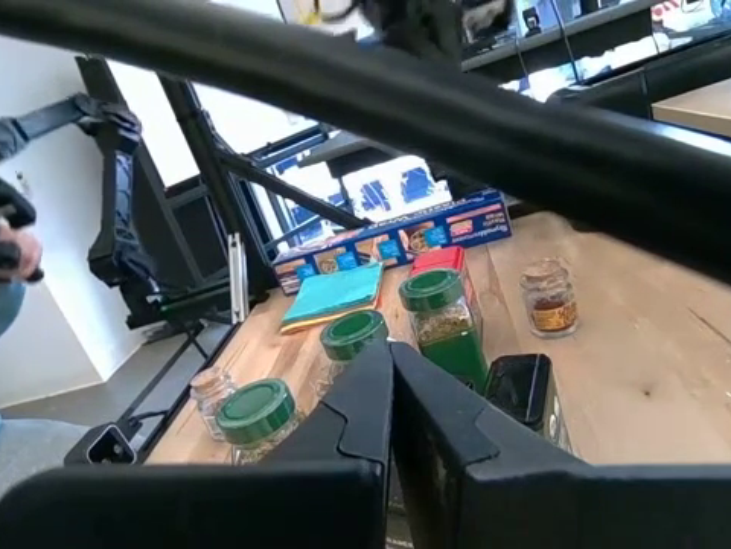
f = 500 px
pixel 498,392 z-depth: 25.8 cm
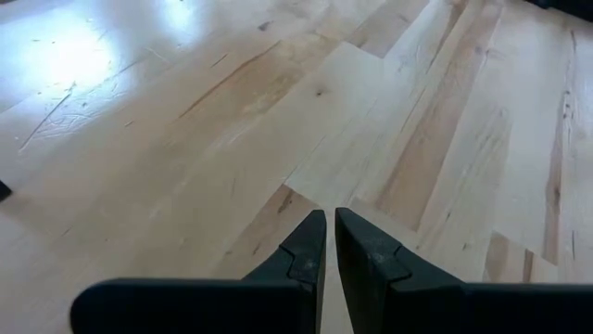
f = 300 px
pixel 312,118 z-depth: 23.3 cm
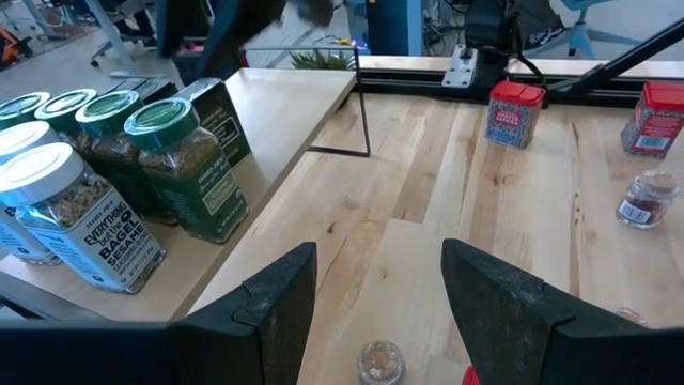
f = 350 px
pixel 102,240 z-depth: 22.1 cm
